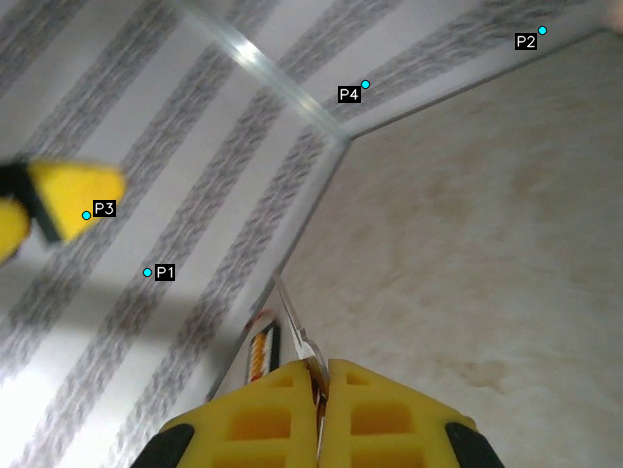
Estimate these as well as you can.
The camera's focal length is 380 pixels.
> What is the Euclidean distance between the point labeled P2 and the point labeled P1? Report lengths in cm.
~74.8 cm
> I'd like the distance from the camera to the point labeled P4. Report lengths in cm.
~74.7 cm
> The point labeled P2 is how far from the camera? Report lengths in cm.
~49.3 cm
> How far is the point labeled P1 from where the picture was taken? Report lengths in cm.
~74.2 cm
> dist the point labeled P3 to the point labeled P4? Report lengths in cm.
~62.0 cm
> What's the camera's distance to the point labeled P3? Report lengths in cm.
~26.3 cm
